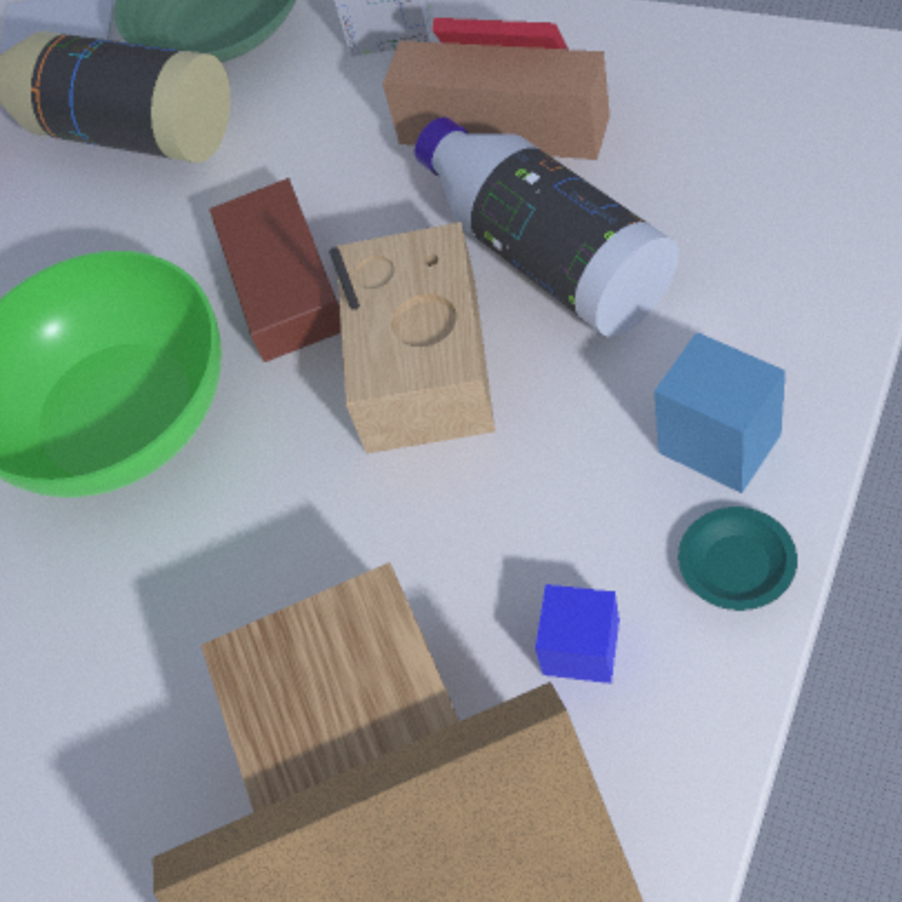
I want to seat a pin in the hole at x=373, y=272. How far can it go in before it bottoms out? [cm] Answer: 0.3 centimetres
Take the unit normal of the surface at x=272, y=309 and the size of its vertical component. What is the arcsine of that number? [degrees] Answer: 89°
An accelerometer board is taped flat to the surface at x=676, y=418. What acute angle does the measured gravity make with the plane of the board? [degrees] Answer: 0°
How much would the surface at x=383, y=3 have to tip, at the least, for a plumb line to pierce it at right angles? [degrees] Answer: 90°
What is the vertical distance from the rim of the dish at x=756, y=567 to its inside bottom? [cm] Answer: 0.6 centimetres
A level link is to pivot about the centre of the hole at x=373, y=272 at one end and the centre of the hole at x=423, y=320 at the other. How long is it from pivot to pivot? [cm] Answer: 4.3 centimetres
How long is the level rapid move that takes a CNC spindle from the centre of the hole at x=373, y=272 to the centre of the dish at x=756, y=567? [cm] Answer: 22.7 centimetres
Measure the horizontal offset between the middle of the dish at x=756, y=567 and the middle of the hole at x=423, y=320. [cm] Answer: 18.4 centimetres
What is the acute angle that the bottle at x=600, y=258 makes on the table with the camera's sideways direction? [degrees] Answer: 49°
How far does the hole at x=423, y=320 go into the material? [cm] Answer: 0.7 centimetres
